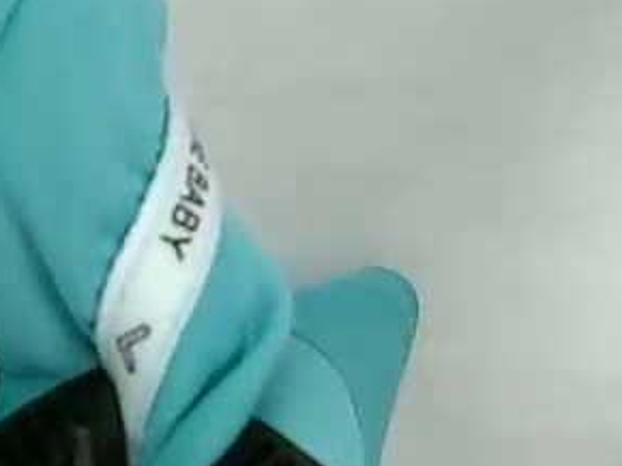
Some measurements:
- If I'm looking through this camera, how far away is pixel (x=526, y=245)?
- approx. 23.4 cm
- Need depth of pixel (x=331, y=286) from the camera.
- approx. 22.1 cm
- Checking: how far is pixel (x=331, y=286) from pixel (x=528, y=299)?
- approx. 4.9 cm
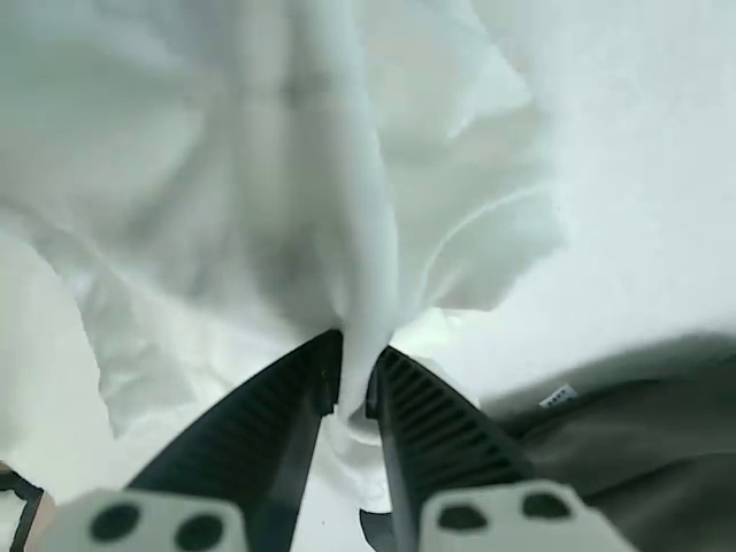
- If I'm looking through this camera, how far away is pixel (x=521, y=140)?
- approx. 15.9 cm
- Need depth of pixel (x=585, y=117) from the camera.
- approx. 15.6 cm
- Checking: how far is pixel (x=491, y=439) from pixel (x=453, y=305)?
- approx. 8.6 cm
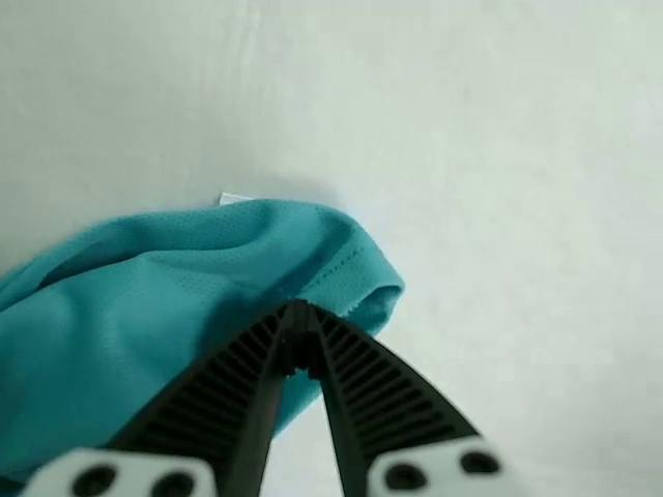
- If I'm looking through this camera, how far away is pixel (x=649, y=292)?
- approx. 15.9 cm
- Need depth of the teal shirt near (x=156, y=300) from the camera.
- approx. 13.4 cm
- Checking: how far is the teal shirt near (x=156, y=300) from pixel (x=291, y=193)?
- approx. 5.2 cm
